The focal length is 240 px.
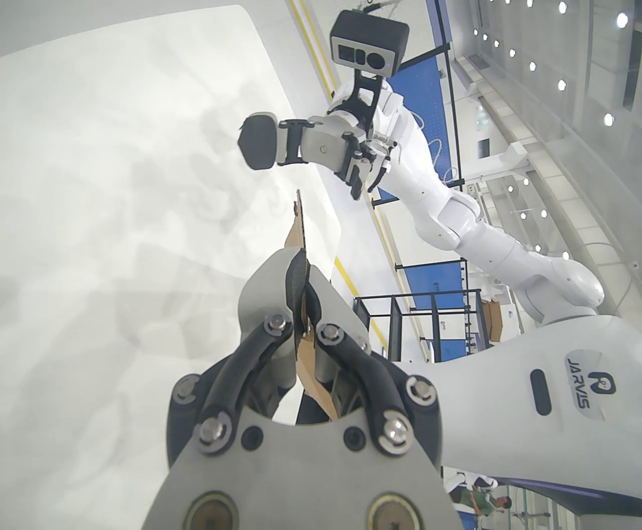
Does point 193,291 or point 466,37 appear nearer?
point 193,291

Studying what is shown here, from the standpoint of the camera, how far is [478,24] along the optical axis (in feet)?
15.253

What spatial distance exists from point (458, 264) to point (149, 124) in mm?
4143

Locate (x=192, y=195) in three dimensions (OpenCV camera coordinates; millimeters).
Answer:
(-148, -95, 309)

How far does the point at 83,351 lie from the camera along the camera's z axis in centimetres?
19.3

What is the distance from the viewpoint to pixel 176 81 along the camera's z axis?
300mm

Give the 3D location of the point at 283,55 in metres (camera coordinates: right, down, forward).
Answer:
(-0.186, -1.713, 1.851)

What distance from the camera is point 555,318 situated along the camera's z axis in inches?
17.65

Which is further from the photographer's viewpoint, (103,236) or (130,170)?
(130,170)

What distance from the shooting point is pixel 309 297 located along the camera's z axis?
111 mm

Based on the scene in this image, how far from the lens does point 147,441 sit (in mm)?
227

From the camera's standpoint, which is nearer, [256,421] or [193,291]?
[256,421]

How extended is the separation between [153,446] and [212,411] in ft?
0.845

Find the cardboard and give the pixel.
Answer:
[300,236]

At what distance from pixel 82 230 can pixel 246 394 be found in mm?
237

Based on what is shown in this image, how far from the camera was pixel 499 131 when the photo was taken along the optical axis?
4.811 m

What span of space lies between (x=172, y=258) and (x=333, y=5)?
3030 mm

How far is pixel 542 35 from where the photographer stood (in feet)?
10.889
